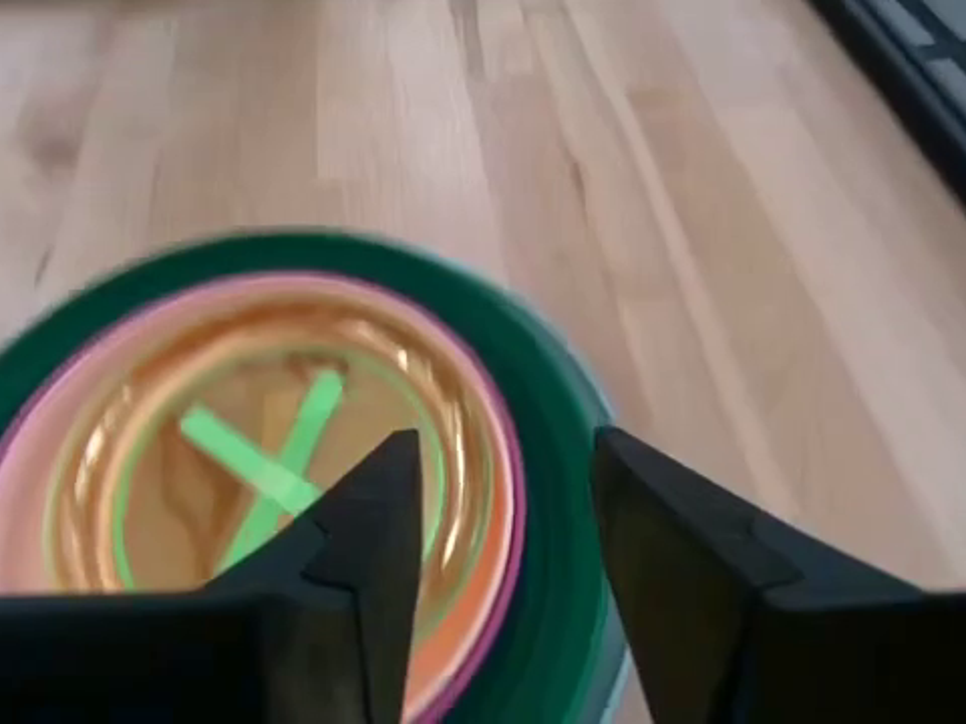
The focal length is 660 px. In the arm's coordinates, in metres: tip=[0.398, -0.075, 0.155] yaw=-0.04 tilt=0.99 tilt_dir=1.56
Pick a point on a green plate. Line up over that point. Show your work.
Green plate: pixel (544, 680)
Spot straight below the gripper: (487, 644)
Offset right in the picture ~ 0.016 m
Offset up in the picture ~ -0.010 m
Picture right, in the arm's axes = (cos(yaw), sin(yaw)) = (cos(-0.04), sin(-0.04)) = (0.999, -0.040)
Picture up, in the arm's axes = (-sin(yaw), cos(yaw)) = (0.040, 0.999)
Move = offset right * picture right + offset up * picture up = 0.016 * (0.999, -0.040) + (-0.010) * (0.040, 0.999) = (0.016, -0.011) m
Goal = tip + move = (0.398, -0.075) + (0.016, -0.011) = (0.414, -0.086) m
Length of the move = sqrt(0.016**2 + (-0.011)**2) = 0.019 m
Lined up already (within 0.02 m)? 0.019 < 0.02, so yes
